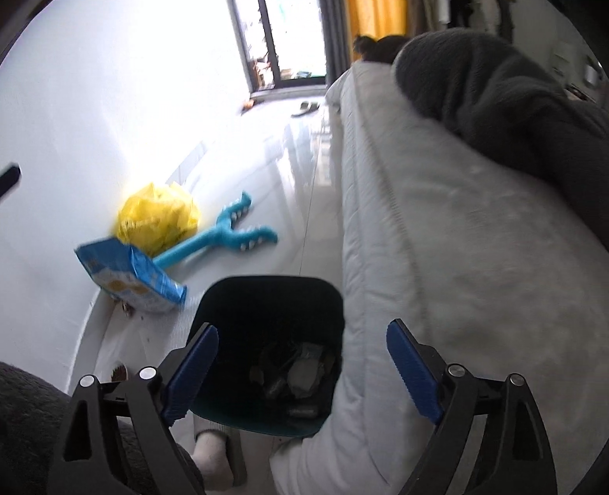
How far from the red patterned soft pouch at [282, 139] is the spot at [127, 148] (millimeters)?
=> no red patterned soft pouch in view
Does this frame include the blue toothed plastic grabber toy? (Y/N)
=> Y
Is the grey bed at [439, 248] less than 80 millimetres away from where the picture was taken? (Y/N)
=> N
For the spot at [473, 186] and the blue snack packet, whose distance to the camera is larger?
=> blue snack packet
